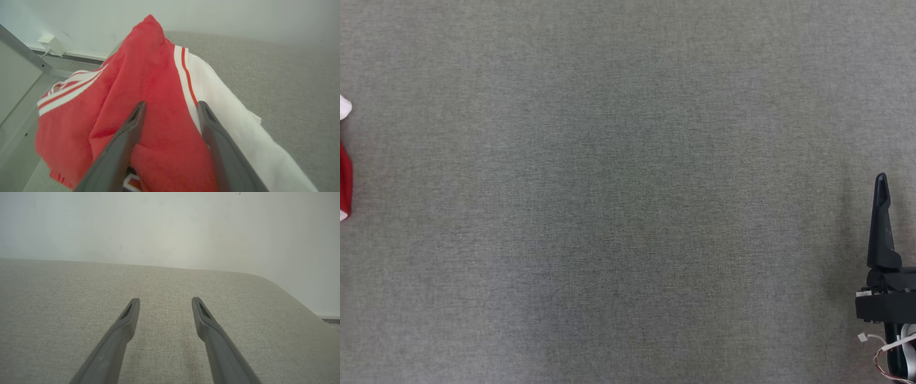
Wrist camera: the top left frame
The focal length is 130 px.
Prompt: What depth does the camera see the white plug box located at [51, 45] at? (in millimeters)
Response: 543 millimeters

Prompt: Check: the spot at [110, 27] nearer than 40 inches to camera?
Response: yes

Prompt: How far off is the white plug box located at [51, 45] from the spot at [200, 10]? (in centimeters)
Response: 64.4 centimeters

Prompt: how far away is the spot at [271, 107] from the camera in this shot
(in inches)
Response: 5.9 inches

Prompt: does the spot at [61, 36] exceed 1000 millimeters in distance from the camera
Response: no

